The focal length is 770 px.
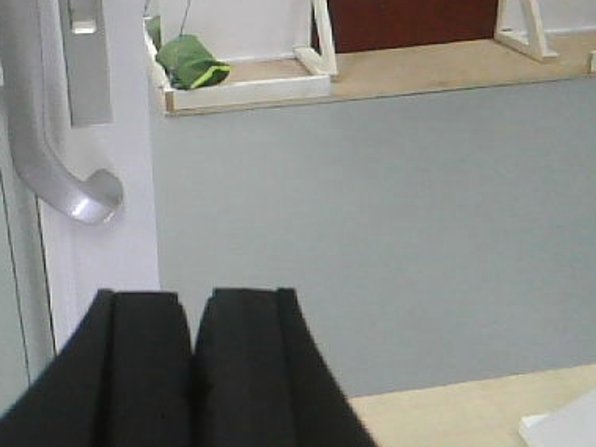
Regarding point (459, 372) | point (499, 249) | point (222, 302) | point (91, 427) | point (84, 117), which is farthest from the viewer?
point (499, 249)

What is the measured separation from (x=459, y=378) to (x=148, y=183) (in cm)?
114.8

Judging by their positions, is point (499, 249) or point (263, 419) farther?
point (499, 249)

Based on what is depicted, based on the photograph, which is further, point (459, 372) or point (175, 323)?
point (459, 372)

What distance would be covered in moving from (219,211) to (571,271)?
2.874 feet

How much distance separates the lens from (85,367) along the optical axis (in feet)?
0.31

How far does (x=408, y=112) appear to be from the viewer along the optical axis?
2828 millimetres

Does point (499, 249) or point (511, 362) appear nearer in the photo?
point (511, 362)

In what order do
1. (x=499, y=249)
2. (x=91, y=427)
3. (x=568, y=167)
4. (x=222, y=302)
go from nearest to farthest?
(x=91, y=427), (x=222, y=302), (x=499, y=249), (x=568, y=167)

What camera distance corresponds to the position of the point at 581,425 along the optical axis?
1.27 m

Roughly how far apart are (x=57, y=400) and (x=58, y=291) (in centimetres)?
47.3

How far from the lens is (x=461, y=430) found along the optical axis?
1.42 meters

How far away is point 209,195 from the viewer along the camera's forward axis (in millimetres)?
2217

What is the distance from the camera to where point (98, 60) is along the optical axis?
477 millimetres

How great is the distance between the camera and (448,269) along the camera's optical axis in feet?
6.28

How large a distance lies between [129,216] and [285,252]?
1426mm

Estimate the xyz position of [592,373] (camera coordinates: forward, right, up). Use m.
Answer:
(1.575, 0.540, -0.274)

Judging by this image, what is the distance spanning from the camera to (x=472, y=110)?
2848mm

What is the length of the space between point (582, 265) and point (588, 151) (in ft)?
2.32

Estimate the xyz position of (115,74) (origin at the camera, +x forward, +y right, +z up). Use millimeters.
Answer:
(486, -117, 96)

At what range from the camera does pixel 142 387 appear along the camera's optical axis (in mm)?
92

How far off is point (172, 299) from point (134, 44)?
1.301 feet

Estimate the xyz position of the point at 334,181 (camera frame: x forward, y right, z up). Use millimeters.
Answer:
(2313, 105, 124)
